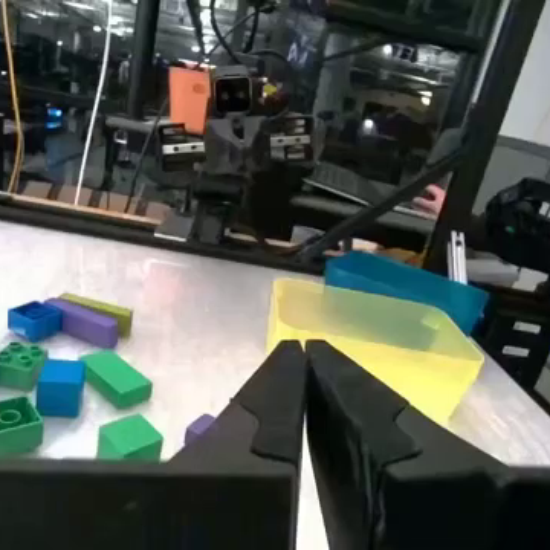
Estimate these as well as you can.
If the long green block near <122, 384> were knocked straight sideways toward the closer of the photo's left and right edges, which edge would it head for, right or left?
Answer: Left
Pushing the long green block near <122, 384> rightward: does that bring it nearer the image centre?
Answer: Yes
